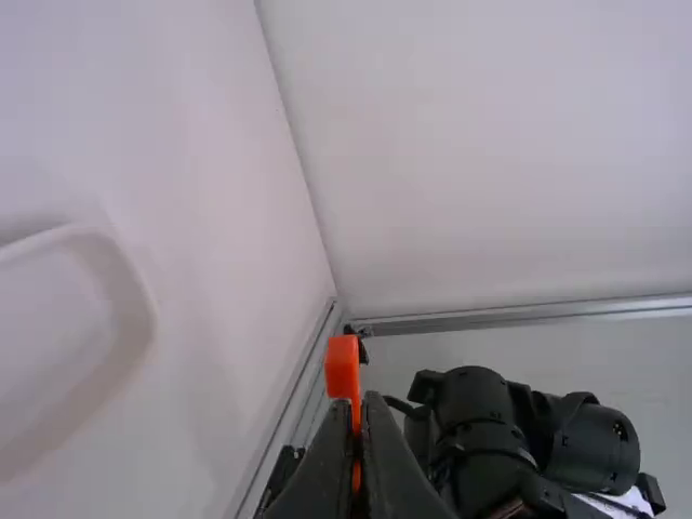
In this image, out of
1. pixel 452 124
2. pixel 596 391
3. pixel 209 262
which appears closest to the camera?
pixel 209 262

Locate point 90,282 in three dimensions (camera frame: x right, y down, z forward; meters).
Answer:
(-0.236, 0.017, 0.372)

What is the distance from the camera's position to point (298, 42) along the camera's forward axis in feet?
2.627

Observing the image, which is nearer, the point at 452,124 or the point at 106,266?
the point at 106,266

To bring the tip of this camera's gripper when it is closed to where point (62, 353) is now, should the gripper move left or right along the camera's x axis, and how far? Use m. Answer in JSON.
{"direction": "left", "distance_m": 0.241}

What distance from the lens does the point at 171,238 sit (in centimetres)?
48.7

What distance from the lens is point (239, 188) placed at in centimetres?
64.7

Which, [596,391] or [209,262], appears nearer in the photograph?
[209,262]

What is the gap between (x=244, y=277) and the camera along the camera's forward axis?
24.90 inches

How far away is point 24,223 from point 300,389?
1.593 feet

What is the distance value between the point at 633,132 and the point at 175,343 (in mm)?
826

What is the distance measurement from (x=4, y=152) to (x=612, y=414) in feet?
1.583

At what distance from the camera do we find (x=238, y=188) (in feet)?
2.112

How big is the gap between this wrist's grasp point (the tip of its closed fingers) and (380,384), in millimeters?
1049

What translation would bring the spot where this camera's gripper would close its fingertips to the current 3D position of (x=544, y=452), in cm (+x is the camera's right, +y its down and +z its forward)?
(12.1, 8.7, 17.3)

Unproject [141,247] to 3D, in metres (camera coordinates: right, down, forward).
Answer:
(-0.225, -0.017, 0.441)

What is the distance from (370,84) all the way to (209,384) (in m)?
0.608

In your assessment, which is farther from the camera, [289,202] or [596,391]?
[596,391]

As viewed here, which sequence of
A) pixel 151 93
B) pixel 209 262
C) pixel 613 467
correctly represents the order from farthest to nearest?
pixel 209 262 → pixel 151 93 → pixel 613 467

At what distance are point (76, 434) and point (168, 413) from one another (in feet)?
0.473

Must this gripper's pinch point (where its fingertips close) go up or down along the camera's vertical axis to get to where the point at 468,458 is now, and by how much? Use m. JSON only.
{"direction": "down", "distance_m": 0.075}

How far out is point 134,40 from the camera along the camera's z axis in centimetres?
46.6

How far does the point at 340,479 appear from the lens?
0.198 ft

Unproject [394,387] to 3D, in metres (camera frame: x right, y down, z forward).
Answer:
(0.100, 0.322, 1.097)

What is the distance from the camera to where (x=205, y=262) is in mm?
547

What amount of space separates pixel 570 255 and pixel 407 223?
34.8 centimetres

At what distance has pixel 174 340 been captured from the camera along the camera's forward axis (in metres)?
0.475
